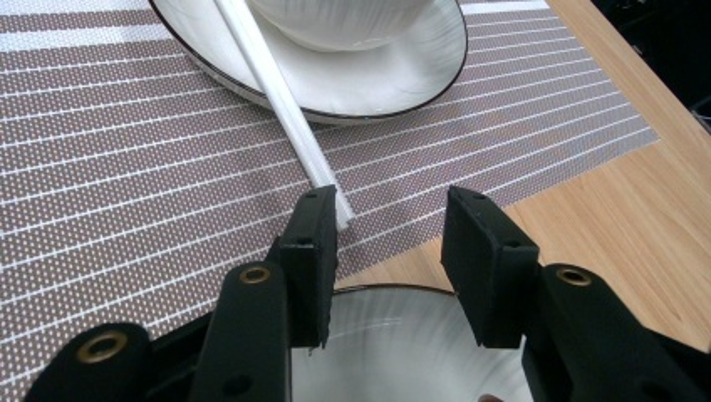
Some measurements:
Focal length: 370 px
**From this vantage point, how far off is the chopsticks seen at column 277, row 92?
(A) 6.6 cm
(B) 10.0 cm
(C) 15.2 cm
(D) 23.1 cm**
(C)

**depth of the surface at column 165, row 210
(A) 9.7 cm
(B) 6.1 cm
(C) 24.1 cm
(D) 15.2 cm**
(D)

**Does the gap between the lens and the surface at column 564, row 310 exceed 10 cm?
(A) No
(B) Yes**
(A)

**Depth of the surface at column 111, row 124 from the viewer?
(A) 28.9 cm
(B) 16.2 cm
(C) 9.0 cm**
(B)

**The surface at column 406, row 22 is how far from the camera?
(A) 29.6 cm
(B) 17.3 cm**
(B)

**The surface at column 69, row 69: less than 40 cm from camera?
(A) Yes
(B) No**
(A)

**Pick the farther one: the surface at column 136, row 245 or the surface at column 351, row 136.
(A) the surface at column 351, row 136
(B) the surface at column 136, row 245**
(A)

